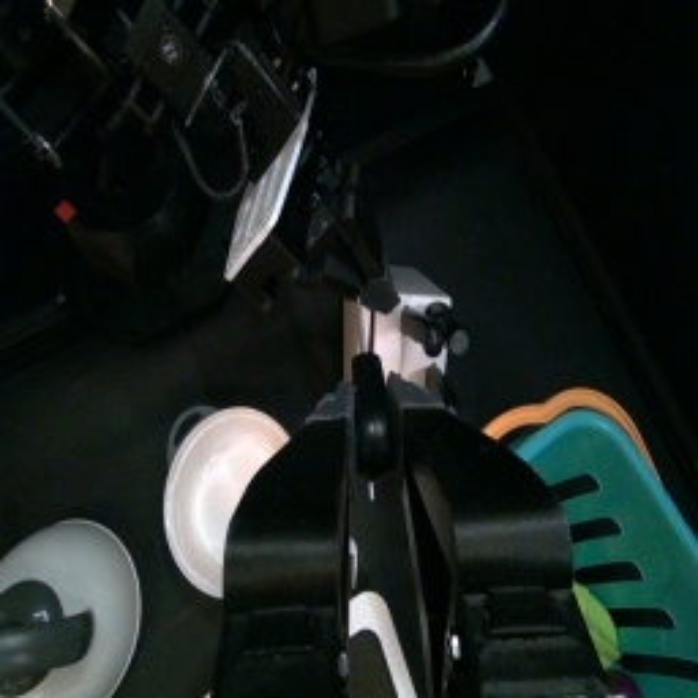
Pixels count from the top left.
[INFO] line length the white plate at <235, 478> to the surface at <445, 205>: 13 inches
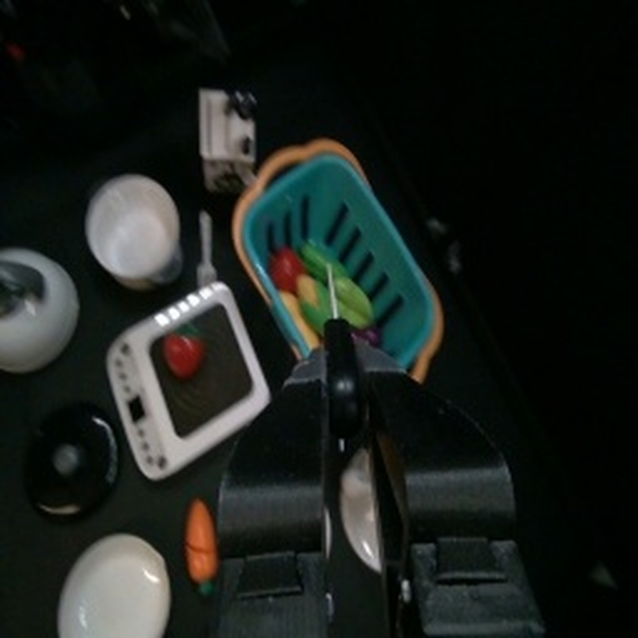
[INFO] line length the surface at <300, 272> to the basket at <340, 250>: 3 inches
